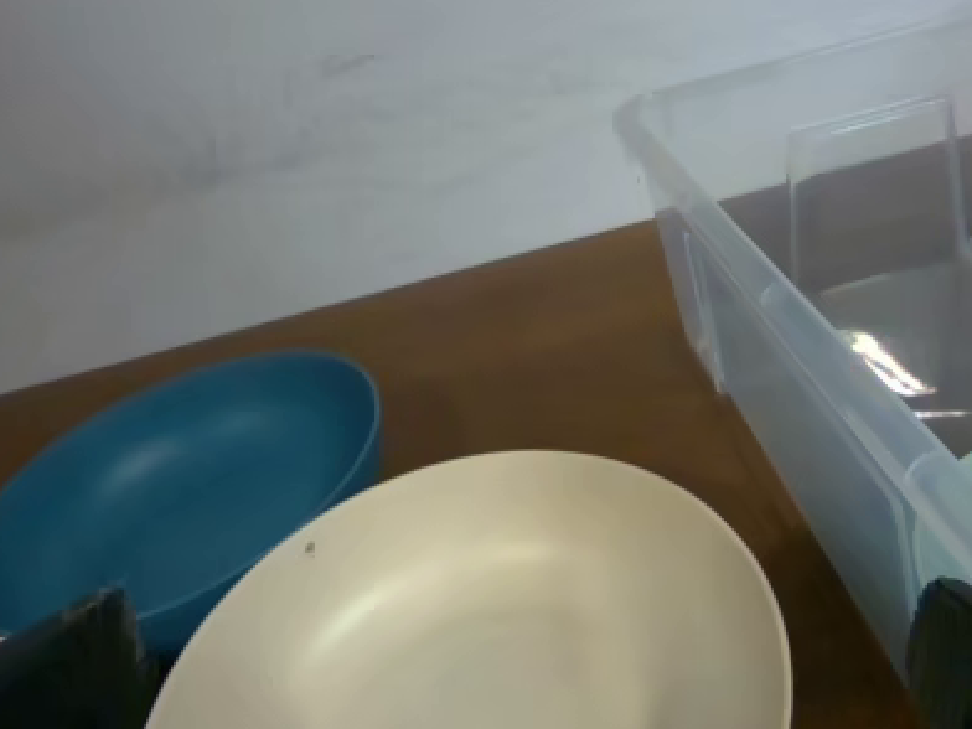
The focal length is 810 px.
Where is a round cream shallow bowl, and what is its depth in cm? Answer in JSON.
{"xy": [509, 628], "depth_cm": 31.3}
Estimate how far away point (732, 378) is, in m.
0.375
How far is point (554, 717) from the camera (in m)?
0.278
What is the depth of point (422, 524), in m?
0.330
